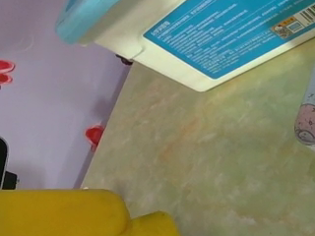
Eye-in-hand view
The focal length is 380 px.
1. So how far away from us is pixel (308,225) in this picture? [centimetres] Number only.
26.9
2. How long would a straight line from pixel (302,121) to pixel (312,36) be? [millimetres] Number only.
159
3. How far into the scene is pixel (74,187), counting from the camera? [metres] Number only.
0.730
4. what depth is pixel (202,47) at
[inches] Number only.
15.0
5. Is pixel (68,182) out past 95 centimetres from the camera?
no
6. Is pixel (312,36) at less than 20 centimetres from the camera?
no
